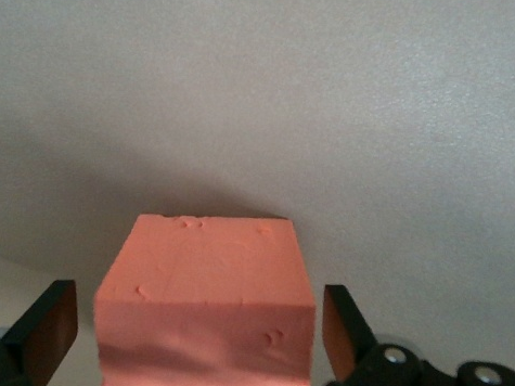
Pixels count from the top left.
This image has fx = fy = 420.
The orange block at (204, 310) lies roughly 5 centimetres from the fingertips.
